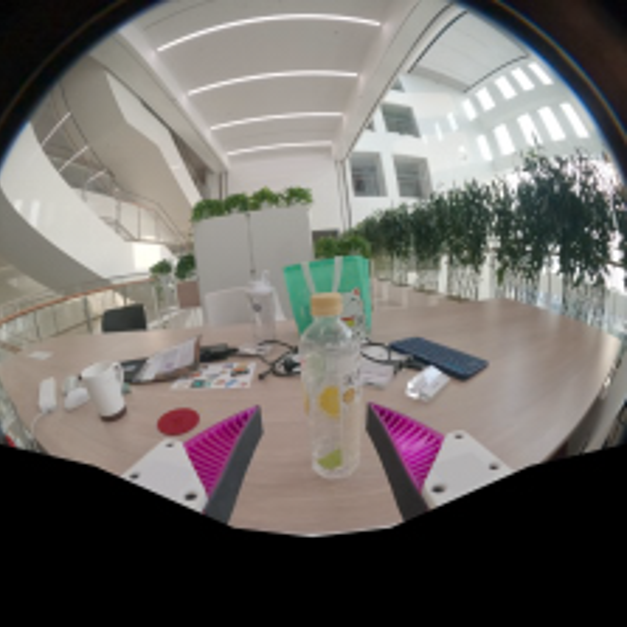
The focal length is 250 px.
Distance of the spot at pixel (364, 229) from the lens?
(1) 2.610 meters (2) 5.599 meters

2

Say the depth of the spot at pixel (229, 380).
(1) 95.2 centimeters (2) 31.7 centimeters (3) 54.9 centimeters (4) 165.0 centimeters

3

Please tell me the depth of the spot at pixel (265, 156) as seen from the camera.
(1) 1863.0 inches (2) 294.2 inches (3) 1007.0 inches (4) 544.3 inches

2

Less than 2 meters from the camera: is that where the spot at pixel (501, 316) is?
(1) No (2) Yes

2

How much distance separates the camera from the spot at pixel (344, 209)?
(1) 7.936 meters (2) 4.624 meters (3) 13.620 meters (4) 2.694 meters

1

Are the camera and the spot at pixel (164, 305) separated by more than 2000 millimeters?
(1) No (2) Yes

2

